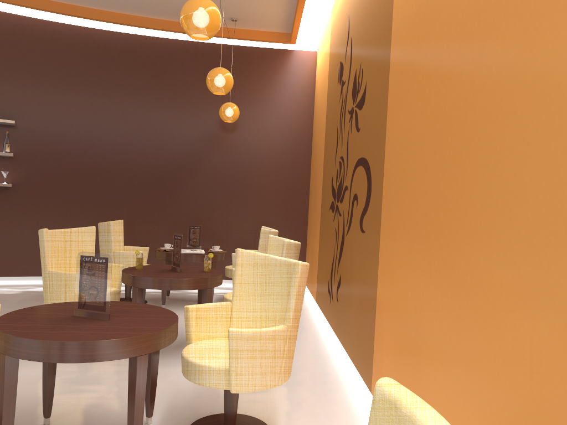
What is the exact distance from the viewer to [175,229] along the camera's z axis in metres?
7.64

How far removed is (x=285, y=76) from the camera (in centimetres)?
778

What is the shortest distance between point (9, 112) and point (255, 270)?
5.56 metres

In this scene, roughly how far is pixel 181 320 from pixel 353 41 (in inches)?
133

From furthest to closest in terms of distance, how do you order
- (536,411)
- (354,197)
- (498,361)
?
(354,197) > (498,361) > (536,411)

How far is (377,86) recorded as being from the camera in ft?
11.6

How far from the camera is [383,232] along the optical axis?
3.14 m

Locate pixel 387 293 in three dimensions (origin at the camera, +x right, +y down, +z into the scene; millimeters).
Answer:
(631, 491, 2970)

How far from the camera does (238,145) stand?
7739mm

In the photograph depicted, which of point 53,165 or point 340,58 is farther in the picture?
point 53,165

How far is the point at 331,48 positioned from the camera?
20.0 ft

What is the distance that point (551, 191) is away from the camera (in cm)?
137

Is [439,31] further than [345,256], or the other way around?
[345,256]

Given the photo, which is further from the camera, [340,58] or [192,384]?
[340,58]

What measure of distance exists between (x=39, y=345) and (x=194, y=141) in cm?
583

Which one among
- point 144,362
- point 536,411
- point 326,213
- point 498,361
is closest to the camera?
point 536,411

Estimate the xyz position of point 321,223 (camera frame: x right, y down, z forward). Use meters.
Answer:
(0.48, 0.14, 6.20)

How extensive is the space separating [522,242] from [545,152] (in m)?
0.28

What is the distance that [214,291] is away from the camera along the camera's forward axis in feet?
23.8

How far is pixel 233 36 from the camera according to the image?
7.16 metres

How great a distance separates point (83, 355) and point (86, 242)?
2769mm

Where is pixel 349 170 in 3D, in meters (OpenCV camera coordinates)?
(0.60, -0.38, 4.45)

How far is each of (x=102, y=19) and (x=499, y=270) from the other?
706 centimetres
